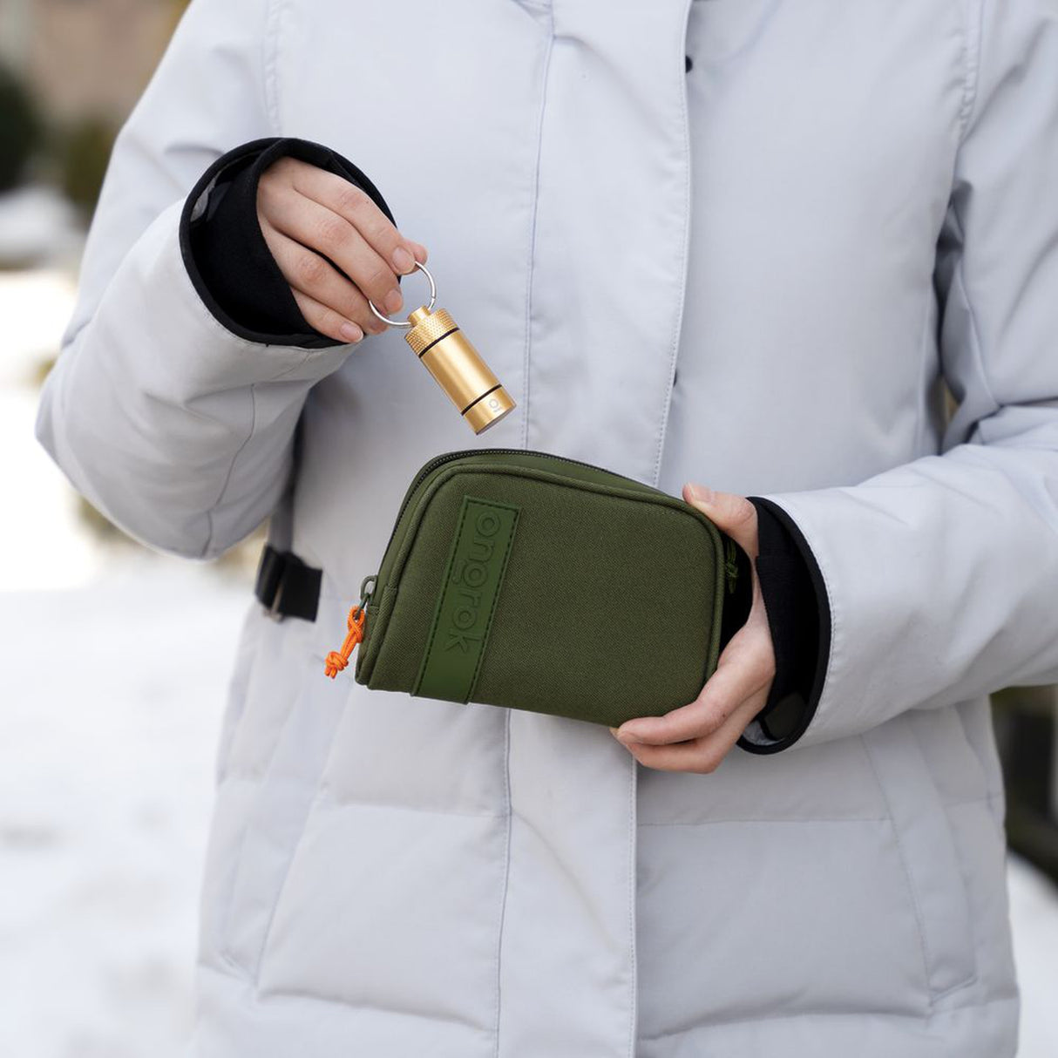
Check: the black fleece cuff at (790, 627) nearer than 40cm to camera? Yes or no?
no
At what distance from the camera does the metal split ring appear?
112.1cm
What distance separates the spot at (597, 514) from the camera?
109.7cm
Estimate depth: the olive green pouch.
109.9cm
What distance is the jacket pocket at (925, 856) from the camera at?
120.5cm
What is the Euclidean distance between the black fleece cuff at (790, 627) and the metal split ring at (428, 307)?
25.3cm
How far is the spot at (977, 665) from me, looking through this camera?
117.2cm
